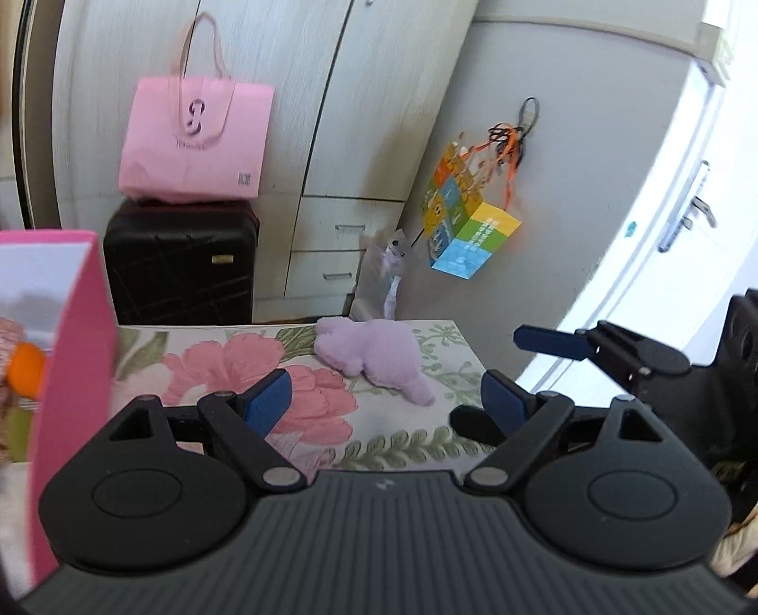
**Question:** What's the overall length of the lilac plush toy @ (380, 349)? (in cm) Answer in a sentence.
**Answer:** The overall length of the lilac plush toy @ (380, 349) works out to 10.2 cm.

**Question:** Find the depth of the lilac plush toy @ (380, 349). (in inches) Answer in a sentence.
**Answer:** In camera coordinates, the lilac plush toy @ (380, 349) has a depth of 12.3 in.

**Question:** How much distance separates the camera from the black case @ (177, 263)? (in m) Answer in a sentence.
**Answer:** In this image, the depth of the black case @ (177, 263) is roughly 0.647 m.

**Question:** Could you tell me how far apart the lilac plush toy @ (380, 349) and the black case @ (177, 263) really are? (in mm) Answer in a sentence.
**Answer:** distance from the lilac plush toy @ (380, 349) to the black case @ (177, 263) is roughly 551 mm

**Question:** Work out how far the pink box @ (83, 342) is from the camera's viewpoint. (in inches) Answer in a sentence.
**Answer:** The estimated depth of the pink box @ (83, 342) from the camera is 6.4 in.

